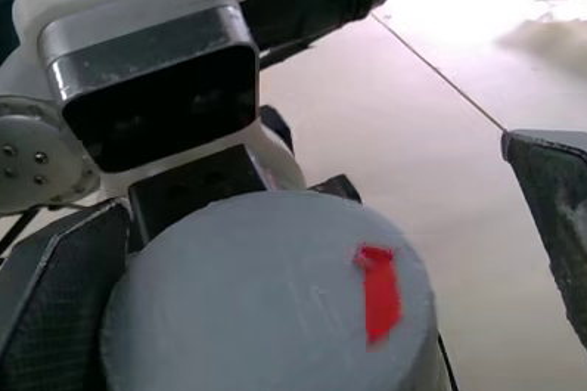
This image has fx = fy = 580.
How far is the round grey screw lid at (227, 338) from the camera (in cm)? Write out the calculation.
Real size ≈ 4.6 cm
Opposite edges: (102, 359), (434, 304)
Apparent size = √((434 - 102)² + (359 - 304)²) = 337 px
Distance from the camera = focal length × real size / apparent size = 580 × 4.6 / 337 = 7.9 cm
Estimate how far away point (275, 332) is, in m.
0.082
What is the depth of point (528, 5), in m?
0.516
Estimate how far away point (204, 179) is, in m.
0.133
